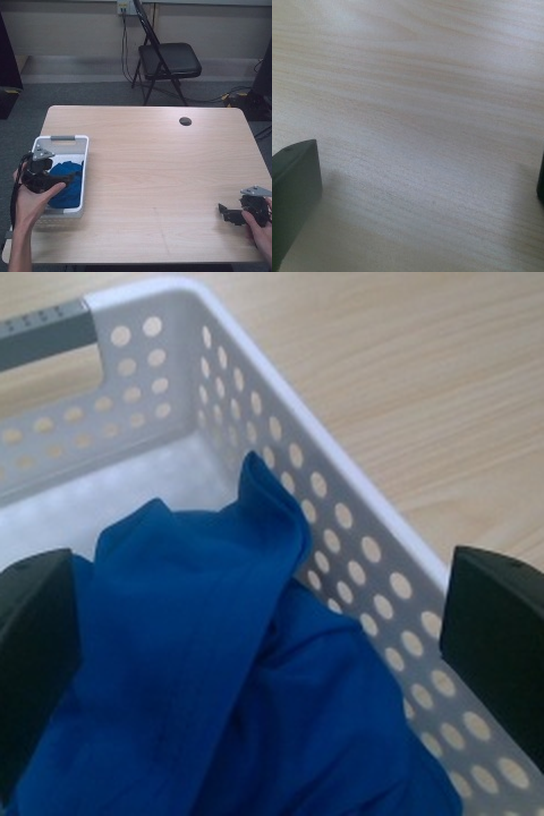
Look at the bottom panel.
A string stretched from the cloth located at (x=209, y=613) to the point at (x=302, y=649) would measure 2.9 centimeters.
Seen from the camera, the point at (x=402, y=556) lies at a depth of 14.5 centimeters.
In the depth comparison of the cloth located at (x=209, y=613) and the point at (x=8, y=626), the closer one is the point at (x=8, y=626).
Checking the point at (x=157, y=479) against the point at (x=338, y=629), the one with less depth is the point at (x=338, y=629).
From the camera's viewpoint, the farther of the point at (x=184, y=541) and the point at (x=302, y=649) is the point at (x=184, y=541).
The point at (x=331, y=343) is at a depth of 30.3 centimeters.
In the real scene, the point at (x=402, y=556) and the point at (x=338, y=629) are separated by 2.8 centimeters, point to point.
